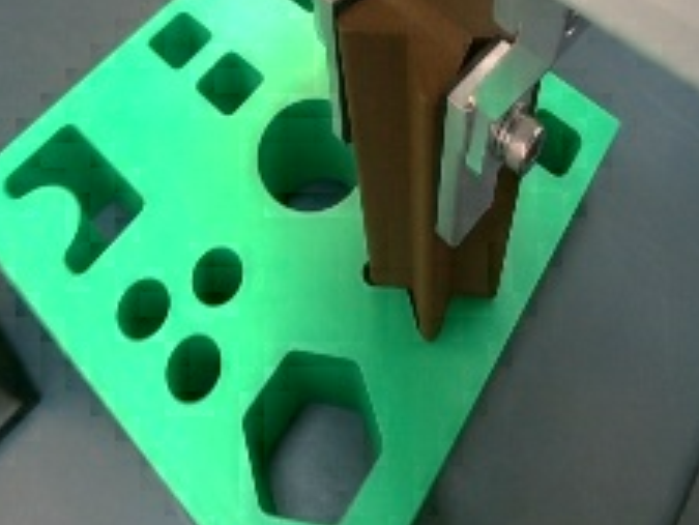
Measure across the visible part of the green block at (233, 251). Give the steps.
True size ≈ 23.3 cm
Edge pixels: (29, 130), (478, 397)
Size in pixels = √((478 - 29)² + (397 - 130)²) = 522 px
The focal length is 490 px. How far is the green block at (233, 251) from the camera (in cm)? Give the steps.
Depth = focal length × true size / size in pixels = 490 × 23.3 / 522 = 21.9 cm
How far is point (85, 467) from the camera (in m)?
0.22
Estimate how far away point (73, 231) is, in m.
0.21
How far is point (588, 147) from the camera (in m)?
0.24
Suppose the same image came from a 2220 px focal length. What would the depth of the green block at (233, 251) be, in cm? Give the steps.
Depth = focal length × true size / size in pixels = 2220 × 23.3 / 522 = 99.1 cm
